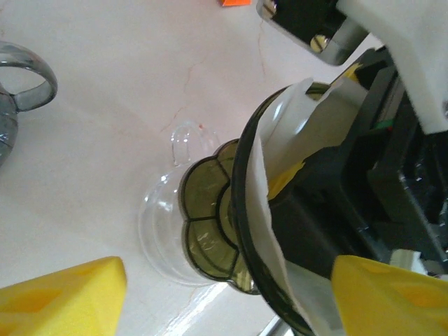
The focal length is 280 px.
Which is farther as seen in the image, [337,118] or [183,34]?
[183,34]

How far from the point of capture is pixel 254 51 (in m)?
0.355

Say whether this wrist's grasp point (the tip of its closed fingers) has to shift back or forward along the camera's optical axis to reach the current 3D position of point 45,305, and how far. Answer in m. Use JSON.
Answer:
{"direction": "back", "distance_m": 0.023}

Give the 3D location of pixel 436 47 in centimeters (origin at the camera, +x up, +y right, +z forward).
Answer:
(3.6, 6.3, 8.1)

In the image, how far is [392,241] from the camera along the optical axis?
0.098 meters

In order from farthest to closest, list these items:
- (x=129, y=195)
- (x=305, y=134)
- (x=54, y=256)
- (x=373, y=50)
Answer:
(x=129, y=195)
(x=54, y=256)
(x=373, y=50)
(x=305, y=134)

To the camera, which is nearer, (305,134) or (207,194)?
(305,134)

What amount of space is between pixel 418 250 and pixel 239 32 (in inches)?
12.98

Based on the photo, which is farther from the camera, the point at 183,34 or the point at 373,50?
the point at 183,34

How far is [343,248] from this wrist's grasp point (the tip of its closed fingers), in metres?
0.047

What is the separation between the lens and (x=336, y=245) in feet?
0.349

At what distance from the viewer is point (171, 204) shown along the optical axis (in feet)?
0.839

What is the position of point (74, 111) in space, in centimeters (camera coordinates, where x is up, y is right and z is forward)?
(4.8, -12.9, 23.6)

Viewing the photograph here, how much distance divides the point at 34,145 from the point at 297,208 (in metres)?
0.214

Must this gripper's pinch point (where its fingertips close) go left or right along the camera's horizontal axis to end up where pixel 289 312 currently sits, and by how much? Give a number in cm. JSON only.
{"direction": "right", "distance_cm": 2.0}

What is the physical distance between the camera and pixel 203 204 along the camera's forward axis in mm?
163

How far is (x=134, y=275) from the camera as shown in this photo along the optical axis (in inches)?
8.94

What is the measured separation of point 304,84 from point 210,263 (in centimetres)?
10.7

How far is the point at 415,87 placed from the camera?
8.4 centimetres

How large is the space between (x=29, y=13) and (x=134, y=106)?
4.59 inches

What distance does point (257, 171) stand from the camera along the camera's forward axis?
91mm

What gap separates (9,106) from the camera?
7.50 inches

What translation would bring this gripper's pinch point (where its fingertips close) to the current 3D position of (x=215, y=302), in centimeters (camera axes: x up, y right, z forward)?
(-9.0, -1.0, 16.0)

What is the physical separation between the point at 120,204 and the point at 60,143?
69 mm

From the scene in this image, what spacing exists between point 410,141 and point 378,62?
7.4 centimetres

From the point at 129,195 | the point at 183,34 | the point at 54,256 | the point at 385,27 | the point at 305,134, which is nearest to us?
the point at 385,27

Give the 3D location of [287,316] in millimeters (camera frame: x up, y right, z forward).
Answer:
(-50, 21, 91)
